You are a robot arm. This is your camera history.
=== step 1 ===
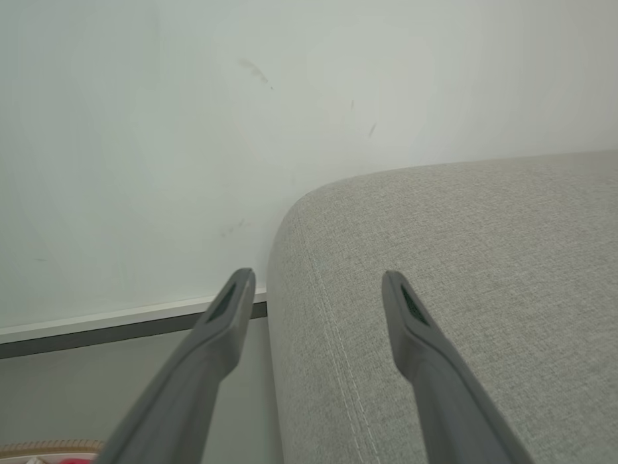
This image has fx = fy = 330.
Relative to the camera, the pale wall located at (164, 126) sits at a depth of four hundred thirty-three millimetres.
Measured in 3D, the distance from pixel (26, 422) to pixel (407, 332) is six hundred thirty-four millimetres.
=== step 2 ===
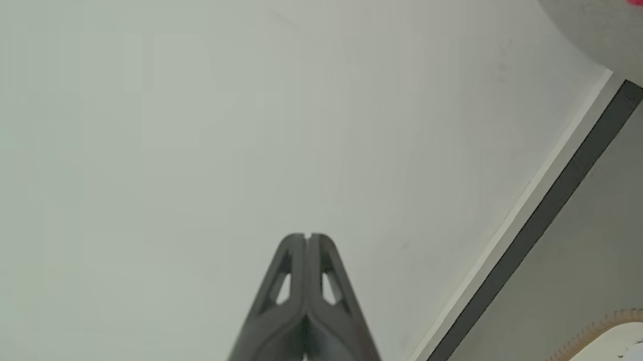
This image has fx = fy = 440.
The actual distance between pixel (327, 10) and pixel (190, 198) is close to three hundred millimetres.
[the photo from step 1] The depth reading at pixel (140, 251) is five hundred twenty millimetres.
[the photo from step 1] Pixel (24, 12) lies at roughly three hundred forty-six millimetres from the camera.
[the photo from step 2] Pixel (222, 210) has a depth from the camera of six hundred twelve millimetres.
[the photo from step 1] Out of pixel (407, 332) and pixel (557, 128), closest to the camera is pixel (407, 332).
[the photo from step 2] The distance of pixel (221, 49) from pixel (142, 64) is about ninety-five millimetres.
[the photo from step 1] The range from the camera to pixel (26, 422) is four hundred fifty-two millimetres.
